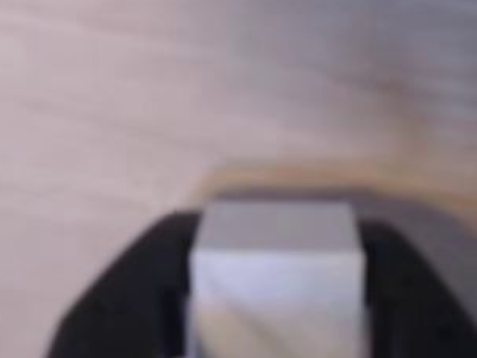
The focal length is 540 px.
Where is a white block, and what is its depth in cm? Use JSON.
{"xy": [274, 266], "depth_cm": 10.8}
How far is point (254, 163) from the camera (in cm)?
14.0
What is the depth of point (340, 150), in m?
0.139
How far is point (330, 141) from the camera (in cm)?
13.9
